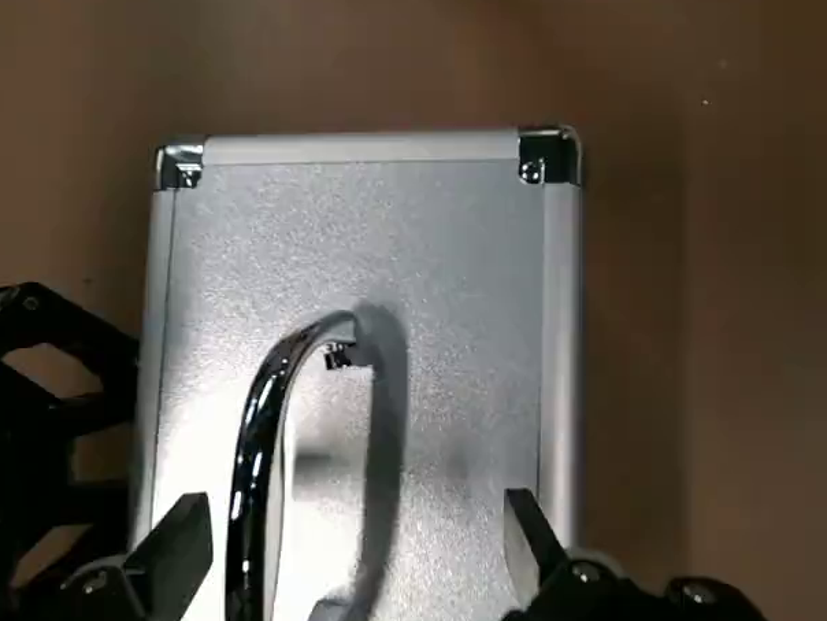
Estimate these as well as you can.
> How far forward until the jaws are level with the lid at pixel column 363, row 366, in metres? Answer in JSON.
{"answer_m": 0.025}
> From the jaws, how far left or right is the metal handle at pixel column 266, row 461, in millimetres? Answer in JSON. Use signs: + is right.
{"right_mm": -23}
